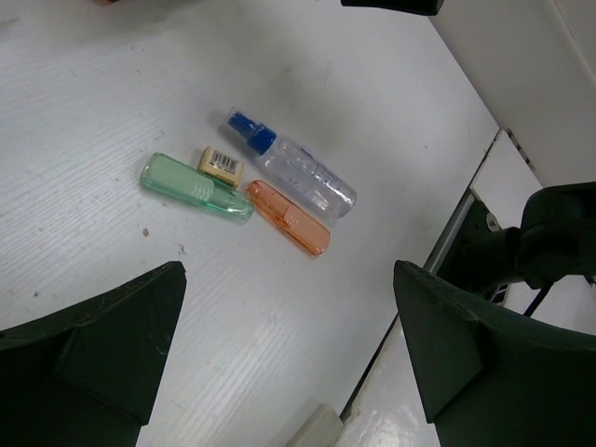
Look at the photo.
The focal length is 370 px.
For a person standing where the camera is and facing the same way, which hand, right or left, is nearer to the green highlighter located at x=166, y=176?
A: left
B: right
A
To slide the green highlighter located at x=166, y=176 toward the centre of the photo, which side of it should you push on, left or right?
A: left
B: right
A
